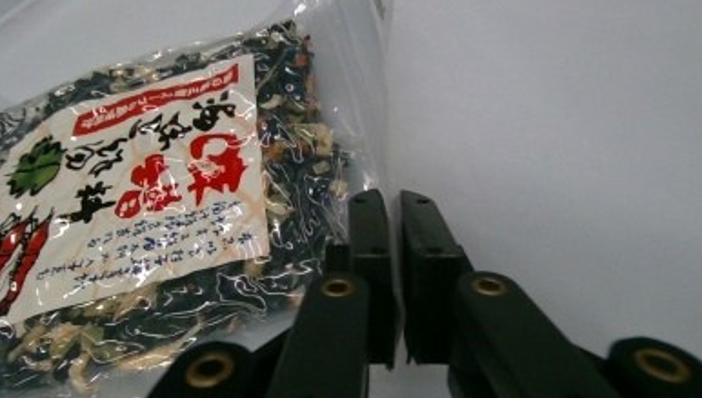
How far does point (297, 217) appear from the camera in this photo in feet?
0.38

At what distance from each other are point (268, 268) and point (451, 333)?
54 millimetres

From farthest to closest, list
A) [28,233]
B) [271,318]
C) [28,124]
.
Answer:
[28,124]
[28,233]
[271,318]

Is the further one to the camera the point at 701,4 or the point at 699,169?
the point at 701,4

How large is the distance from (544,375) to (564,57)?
0.495 ft

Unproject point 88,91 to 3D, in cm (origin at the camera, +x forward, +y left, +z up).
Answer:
(18.6, 12.4, 5.1)

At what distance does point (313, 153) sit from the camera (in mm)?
129

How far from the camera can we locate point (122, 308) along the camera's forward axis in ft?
0.40

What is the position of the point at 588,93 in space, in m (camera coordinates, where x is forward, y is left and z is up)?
(0.148, -0.090, 0.040)

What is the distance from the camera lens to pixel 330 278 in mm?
72

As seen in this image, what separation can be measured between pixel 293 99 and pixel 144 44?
0.14 m

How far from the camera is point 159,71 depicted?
18.3cm

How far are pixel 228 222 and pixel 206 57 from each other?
0.09m

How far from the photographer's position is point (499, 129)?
0.15 m

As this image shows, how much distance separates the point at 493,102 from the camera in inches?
6.14

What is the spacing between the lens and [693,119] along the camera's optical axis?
0.435 ft

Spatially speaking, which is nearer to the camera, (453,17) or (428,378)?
(428,378)

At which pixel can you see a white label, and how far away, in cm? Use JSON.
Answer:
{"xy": [133, 189], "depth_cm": 14.3}
